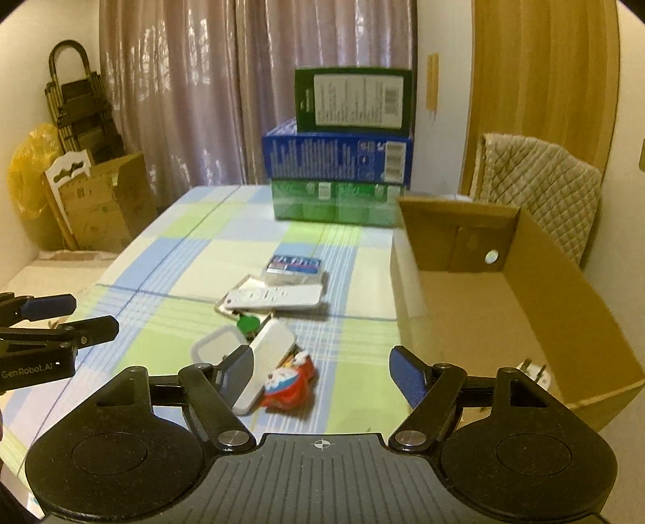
[request] If the two were slid sideways, each keeping its distance from the camera, until they overlapped in the picture, which of the white remote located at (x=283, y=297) or the red toy would be partly hidden?
[reply] The white remote
[request] If an editor dragged the two together until they overlapped, respecting occlusion by depth, which of the red toy or the white remote would stay fully visible?
[reply] The red toy
